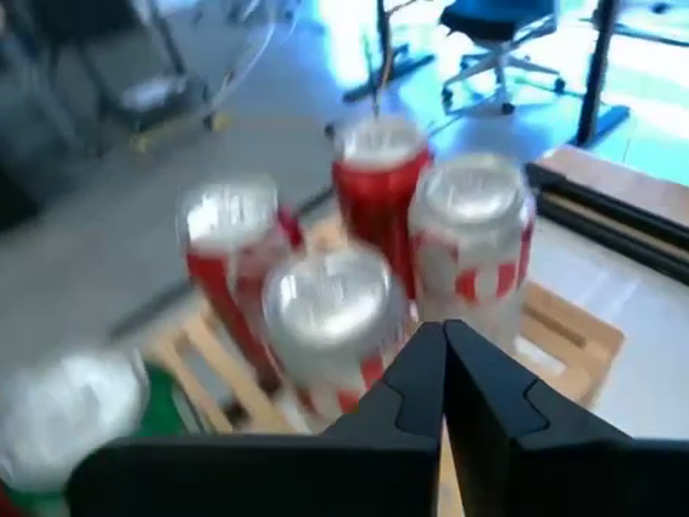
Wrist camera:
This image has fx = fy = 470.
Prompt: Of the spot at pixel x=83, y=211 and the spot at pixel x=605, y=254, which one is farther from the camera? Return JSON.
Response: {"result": "spot at pixel x=83, y=211"}

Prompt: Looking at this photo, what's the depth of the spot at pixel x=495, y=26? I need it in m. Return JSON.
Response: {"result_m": 2.34}

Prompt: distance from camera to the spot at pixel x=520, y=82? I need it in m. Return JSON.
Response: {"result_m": 2.67}

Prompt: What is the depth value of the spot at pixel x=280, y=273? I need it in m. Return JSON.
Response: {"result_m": 0.21}

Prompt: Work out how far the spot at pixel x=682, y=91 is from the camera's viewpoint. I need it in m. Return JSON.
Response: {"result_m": 2.16}

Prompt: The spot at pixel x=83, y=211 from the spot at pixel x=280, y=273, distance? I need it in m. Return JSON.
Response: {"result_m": 2.58}

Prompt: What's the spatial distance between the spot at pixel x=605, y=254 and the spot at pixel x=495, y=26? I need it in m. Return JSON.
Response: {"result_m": 2.19}

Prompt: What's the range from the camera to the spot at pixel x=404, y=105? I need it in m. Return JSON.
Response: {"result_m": 2.71}

